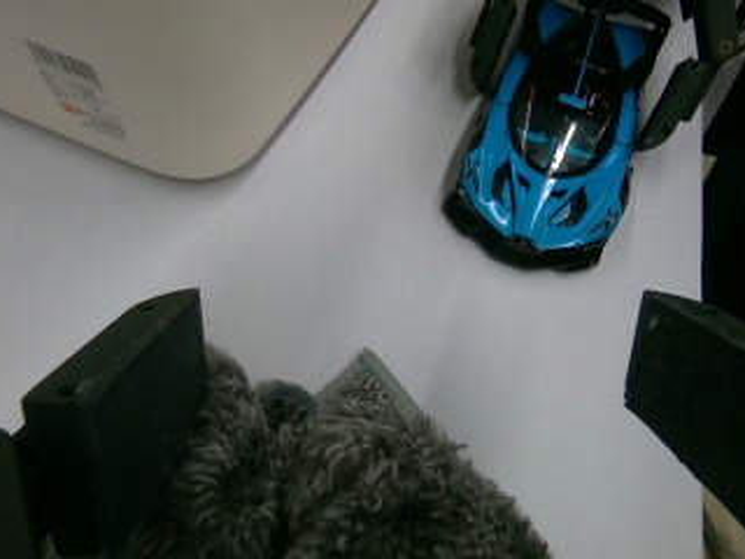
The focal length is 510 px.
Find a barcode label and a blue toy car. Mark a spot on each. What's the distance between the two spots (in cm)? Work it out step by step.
Barcode label: at (47, 57), depth ≈ 16.4 cm
Blue toy car: at (538, 196), depth ≈ 19.9 cm
Gap across the image ≈ 17.7 cm
Depth gap = 19.9 - 16.4 = 3.5 cm
Straight-line distance = sqrt(gap across the image^2 + depth gap^2) = sqrt(17.7^2 + 3.5^2) = 18.0 cm
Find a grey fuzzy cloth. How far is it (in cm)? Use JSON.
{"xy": [327, 476], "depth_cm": 9.1}
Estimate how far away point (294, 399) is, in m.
0.147
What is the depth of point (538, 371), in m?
0.188
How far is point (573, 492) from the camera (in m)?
0.169
